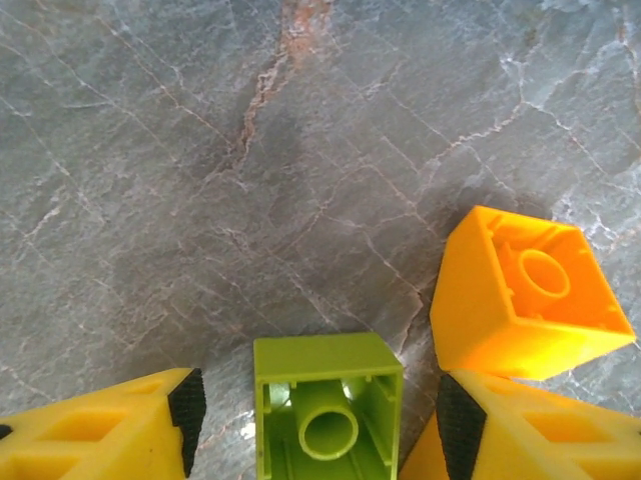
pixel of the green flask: no green flask visible
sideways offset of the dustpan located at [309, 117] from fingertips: no dustpan visible
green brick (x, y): [326, 405]
